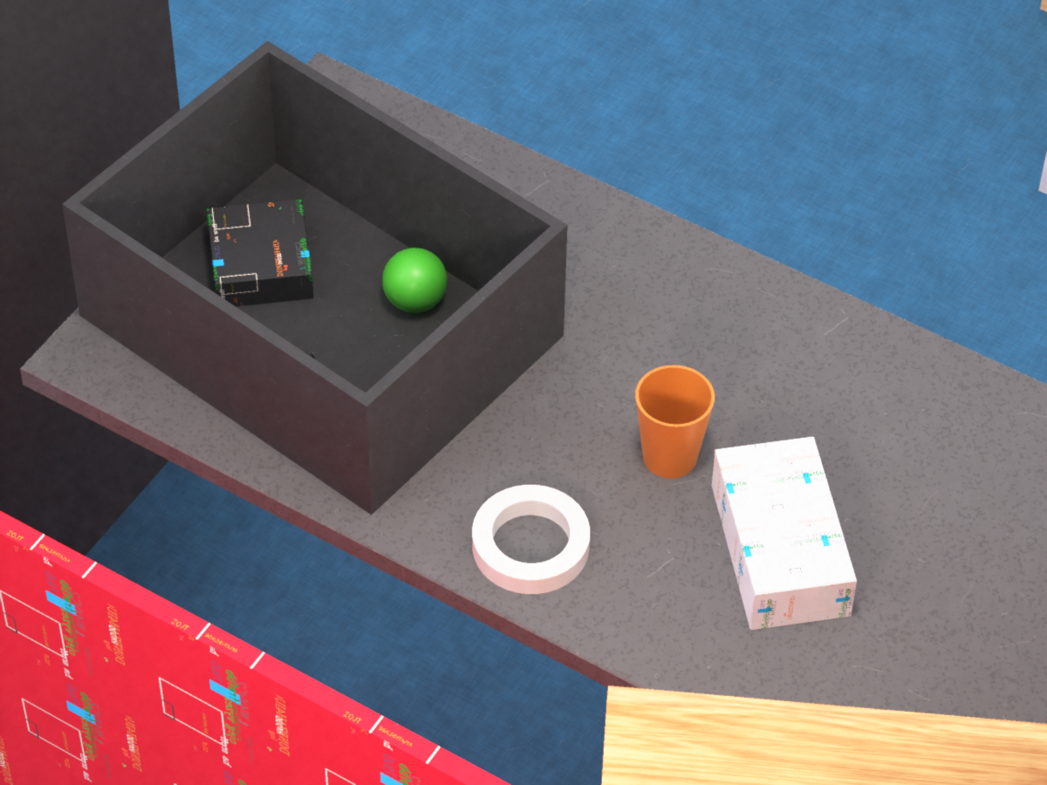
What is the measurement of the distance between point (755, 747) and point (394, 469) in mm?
1017

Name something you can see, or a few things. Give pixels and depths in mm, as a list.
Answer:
- ball (414, 280): 3106 mm
- box (260, 253): 3151 mm

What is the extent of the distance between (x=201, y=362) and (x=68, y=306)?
62.2cm

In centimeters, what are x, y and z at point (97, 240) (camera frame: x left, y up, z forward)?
(42.1, 15.0, 301.7)

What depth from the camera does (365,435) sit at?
2900mm

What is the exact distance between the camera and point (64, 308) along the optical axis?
360.3 cm

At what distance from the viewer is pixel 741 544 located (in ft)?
9.529

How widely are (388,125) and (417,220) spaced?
12.2cm

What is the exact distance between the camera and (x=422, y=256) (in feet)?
10.227

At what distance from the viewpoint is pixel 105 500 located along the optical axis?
12.866 ft

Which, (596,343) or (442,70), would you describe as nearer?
(596,343)

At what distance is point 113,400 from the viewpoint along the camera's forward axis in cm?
308.1

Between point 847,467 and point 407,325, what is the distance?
18.75 inches

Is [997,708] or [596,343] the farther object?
[596,343]

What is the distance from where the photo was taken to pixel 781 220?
14.186ft

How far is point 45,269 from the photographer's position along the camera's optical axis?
3.524 meters

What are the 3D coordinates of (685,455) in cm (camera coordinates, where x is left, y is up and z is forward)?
(-15.9, -6.2, 299.5)

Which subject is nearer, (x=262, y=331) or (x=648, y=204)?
(x=262, y=331)
